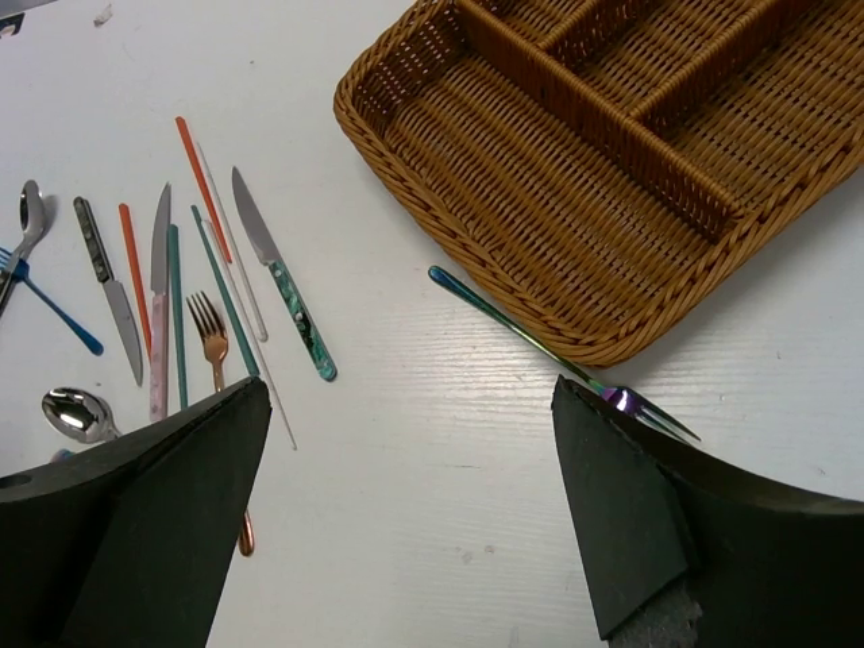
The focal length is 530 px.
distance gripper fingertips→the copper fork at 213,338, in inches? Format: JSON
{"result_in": 13.5}
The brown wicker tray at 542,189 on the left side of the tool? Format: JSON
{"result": false}
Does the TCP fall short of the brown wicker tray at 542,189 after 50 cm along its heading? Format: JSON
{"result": false}
